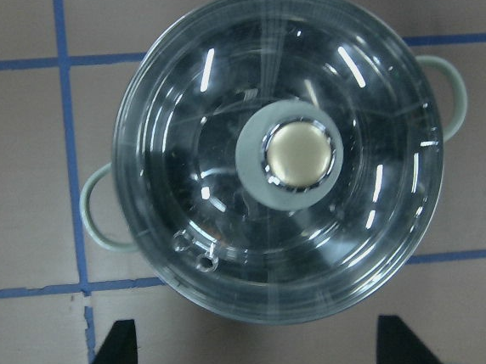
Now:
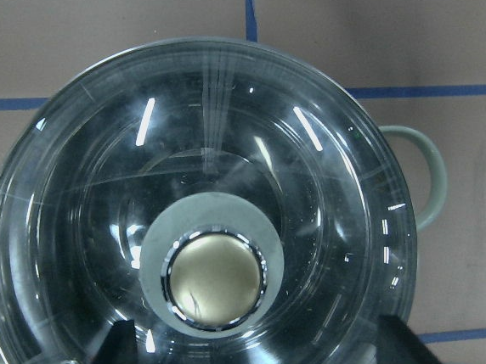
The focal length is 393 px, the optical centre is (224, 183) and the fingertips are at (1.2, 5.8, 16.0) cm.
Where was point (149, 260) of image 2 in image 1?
[245, 151]
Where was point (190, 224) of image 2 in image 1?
[276, 118]
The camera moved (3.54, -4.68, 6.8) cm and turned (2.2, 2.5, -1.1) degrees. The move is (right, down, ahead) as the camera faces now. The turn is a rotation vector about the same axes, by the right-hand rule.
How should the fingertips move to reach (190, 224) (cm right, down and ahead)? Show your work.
Same point in image 1: (276, 118)
Lens distortion: small
Without the rotation = (276, 118) rotated by (-2.2, -2.5, 1.1) degrees = (259, 135)
Shift in y = 135 − 224 = -89 px
Pixels from centre = 135 − 183 = -48 px
Depth = (focal length × move down − pixels from centre × move ahead) / shift = (393 × (-4.68) − (-48) × 6.8) / (-89) = (-1839.24 − (-326.4)) / (-89) = -1512.84 / (-89) = 17.0 cm
Right of the camera = (x − centre x) × depth / focal length = (190 − 224) × 17.0 / 393 = -1.5 cm
Down from the camera = (y − centre y) × depth / focal length = (224 − 183) × 17.0 / 393 = 1.8 cm
Offset = (right, down, depth) − fingertips = (-1.5, 1.8, 17.0) − (1.2, 5.8, 16.0) = (-2.7, -4.0, 1.0) cm
Between the fingers? no
